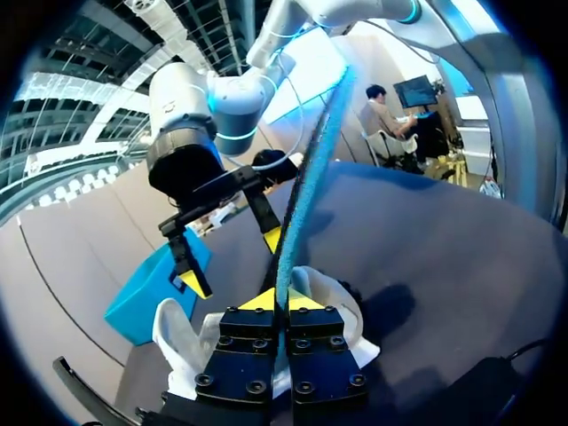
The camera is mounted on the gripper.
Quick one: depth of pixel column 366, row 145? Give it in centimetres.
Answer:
About 191.4 centimetres from the camera.
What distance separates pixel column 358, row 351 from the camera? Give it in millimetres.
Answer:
Pixel column 358, row 351 sits about 133 millimetres away.
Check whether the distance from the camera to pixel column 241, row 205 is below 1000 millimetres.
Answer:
No.
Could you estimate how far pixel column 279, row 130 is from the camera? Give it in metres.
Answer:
Looks like 1.866 metres.
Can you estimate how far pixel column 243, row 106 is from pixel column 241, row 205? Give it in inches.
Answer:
About 69.1 inches, straight-line.
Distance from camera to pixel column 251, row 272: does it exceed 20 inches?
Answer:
No.
